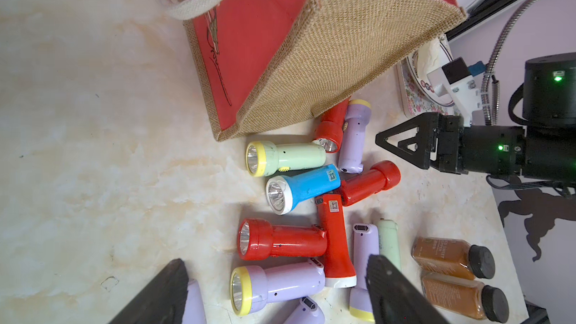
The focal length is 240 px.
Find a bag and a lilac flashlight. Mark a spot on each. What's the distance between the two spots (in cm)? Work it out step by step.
Bag: pixel (287, 49), depth ≈ 16.1 cm
Lilac flashlight: pixel (359, 111), depth ≈ 41.9 cm
Gap in the image plane ≈ 13.9 cm
Depth gap = 41.9 - 16.1 = 25.8 cm
Straight-line distance = sqrt(gap in the image plane^2 + depth gap^2) = sqrt(13.9^2 + 25.8^2) = 29.3 cm
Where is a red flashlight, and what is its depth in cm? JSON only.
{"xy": [380, 178], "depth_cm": 40.4}
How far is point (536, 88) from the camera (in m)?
0.249
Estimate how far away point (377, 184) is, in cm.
39.9
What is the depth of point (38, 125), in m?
0.251
